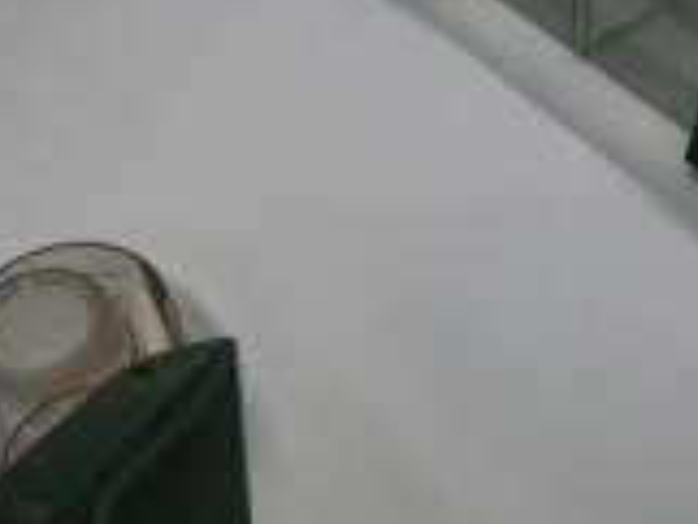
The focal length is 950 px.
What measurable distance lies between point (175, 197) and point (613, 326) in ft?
0.346

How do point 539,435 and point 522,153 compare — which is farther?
point 522,153

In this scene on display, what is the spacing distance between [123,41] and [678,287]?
6.27 inches

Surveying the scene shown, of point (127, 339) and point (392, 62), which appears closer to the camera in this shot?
point (127, 339)

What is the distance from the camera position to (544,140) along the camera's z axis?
22.8cm

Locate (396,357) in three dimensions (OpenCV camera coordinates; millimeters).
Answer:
(10, 20, 195)

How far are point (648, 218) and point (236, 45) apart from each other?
0.119 m

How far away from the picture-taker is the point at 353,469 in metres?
0.181

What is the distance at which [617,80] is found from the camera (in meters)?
0.235

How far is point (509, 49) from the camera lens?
0.249 metres

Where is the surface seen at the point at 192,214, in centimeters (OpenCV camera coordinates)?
(-3.4, -1.0, 22.6)

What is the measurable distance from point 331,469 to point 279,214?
66mm

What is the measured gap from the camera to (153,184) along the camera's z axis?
9.20 inches

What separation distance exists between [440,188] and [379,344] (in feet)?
0.147

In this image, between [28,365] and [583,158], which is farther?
[583,158]

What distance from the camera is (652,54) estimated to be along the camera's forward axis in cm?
21.7

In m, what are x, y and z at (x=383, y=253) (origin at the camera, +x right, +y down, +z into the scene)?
(0.008, -0.002, 0.212)

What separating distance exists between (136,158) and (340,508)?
10.6 cm

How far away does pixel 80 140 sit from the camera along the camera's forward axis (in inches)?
9.65

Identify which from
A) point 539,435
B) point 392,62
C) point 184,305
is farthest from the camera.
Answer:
point 392,62

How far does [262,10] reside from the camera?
269 mm

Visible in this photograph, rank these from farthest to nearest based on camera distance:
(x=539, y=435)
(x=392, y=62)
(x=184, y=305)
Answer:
1. (x=392, y=62)
2. (x=184, y=305)
3. (x=539, y=435)

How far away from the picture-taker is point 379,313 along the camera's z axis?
20.2 cm
